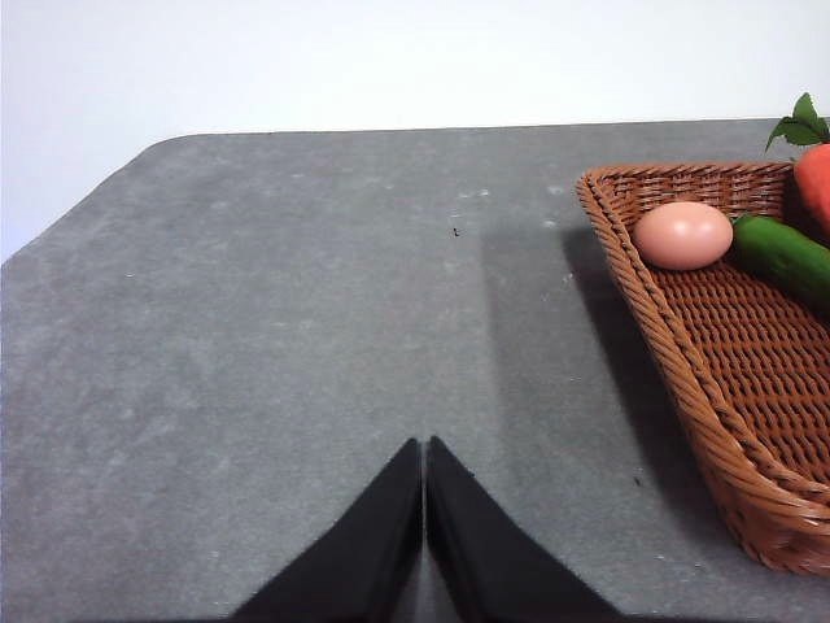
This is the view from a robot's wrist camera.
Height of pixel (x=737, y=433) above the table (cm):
5.6
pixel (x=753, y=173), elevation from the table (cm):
5.6
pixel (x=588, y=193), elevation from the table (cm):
6.1
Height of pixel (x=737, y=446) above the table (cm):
5.7
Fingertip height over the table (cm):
11.5
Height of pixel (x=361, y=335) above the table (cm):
0.0
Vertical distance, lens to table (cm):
20.8
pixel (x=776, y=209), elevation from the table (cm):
3.5
